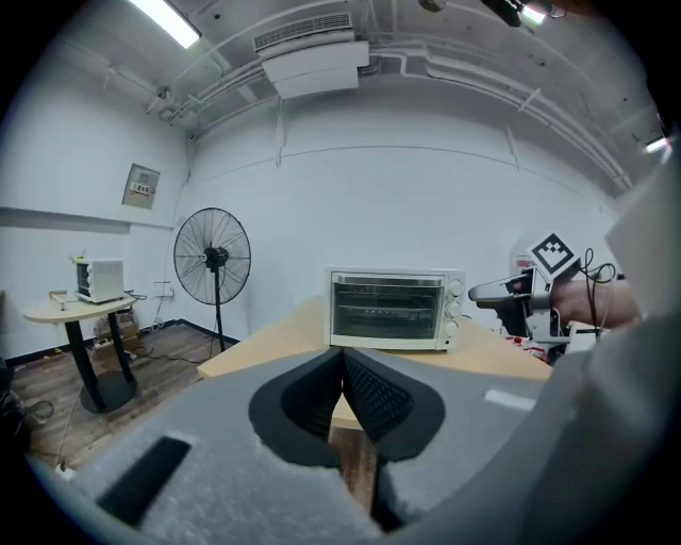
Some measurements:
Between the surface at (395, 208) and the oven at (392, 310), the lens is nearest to the oven at (392, 310).
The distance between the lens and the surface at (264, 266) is 1.52 metres.
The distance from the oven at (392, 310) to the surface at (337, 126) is 1.87 metres.
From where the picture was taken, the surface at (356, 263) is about 1.36 metres away.
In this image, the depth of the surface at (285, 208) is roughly 1.47 metres.
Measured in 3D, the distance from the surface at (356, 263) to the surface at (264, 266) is 0.91 metres.
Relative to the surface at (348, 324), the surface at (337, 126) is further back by 0.87 metres.
